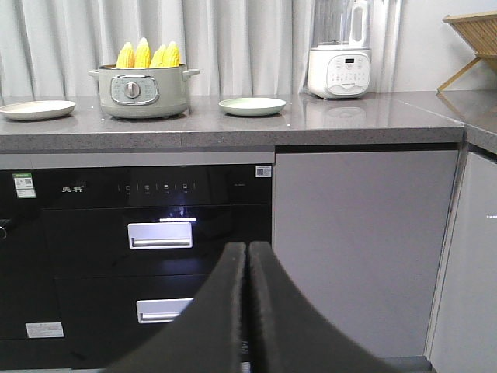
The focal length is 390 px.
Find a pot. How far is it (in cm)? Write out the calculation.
Position in the image: (132, 93)
Opposite edges: (99, 92), (189, 91)
Size in the image = √((189 − 99)² + (92 − 91)²) = 90 px
True size ≈ 23.7 cm
Depth = focal length × true size / size in the image = 390 × 23.7 / 90 = 102.7 cm
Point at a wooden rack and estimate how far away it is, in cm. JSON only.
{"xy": [477, 27], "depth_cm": 128.0}
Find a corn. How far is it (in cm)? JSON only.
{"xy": [126, 54], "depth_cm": 112.0}
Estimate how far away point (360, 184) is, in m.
0.986
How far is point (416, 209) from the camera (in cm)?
101.6
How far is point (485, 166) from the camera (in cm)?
87.8
